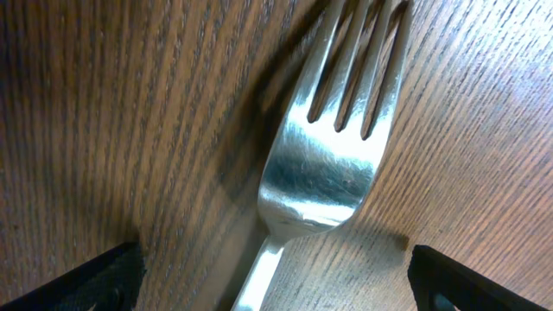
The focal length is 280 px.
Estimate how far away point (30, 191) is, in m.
0.09
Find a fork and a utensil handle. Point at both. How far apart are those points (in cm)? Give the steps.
Fork: at (323, 161), depth ≈ 7.2 cm
Utensil handle: at (262, 263), depth ≈ 9.9 cm
Gap in the image plane ≈ 4.0 cm
Depth gap = 9.9 − 7.2 = 2.7 cm
Straight-line distance = √(gap in the image plane² + depth gap²) = √(4.0² + 2.7²) = 4.8 cm
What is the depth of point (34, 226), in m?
0.09
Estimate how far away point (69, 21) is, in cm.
6.7
